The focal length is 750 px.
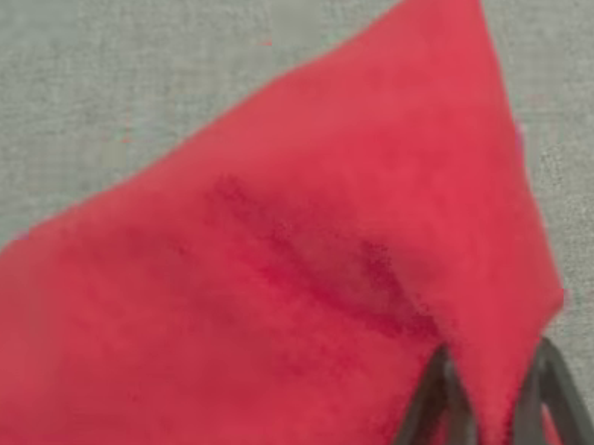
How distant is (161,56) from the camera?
0.24 meters

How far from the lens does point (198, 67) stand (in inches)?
9.52

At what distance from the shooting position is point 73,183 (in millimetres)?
223

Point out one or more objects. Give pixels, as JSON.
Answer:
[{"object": "garment", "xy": [101, 438]}]

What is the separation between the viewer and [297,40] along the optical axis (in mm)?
245

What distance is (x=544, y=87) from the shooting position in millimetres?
234

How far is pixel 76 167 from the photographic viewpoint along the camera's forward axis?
225 millimetres

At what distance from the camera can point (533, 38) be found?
0.799 ft
